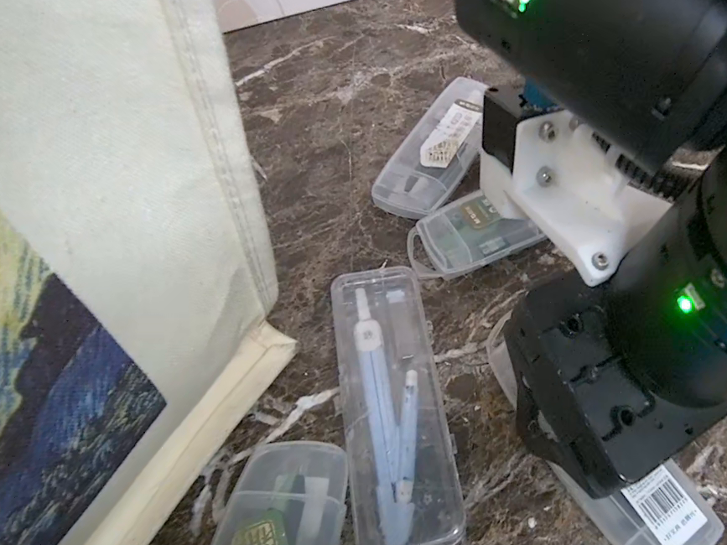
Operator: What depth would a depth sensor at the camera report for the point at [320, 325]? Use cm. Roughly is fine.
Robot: 32 cm
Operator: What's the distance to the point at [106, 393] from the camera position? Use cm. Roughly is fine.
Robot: 20 cm
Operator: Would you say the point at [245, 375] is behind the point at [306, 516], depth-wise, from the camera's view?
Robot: yes
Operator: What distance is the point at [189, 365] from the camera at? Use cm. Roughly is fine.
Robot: 24 cm
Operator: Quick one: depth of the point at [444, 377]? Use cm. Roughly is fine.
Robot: 29 cm
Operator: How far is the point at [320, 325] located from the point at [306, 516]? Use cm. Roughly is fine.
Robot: 10 cm
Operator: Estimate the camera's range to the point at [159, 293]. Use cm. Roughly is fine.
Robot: 22 cm
